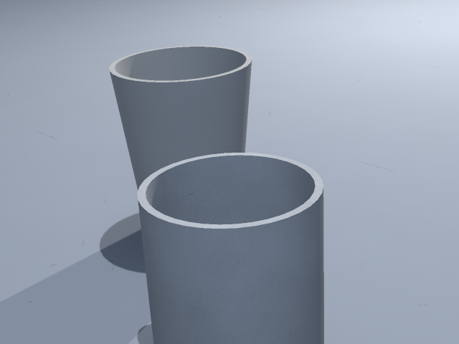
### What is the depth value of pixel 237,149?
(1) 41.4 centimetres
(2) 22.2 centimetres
1

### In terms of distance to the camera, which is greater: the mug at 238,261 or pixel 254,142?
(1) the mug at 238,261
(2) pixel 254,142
2

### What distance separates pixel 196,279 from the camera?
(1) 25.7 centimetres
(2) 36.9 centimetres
1

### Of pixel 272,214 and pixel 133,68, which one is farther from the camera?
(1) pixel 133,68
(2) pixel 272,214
1

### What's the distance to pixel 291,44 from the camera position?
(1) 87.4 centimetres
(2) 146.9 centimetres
1

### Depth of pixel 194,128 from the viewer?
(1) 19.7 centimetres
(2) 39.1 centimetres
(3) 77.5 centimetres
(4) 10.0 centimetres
2

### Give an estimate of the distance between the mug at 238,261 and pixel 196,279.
1.7 centimetres.

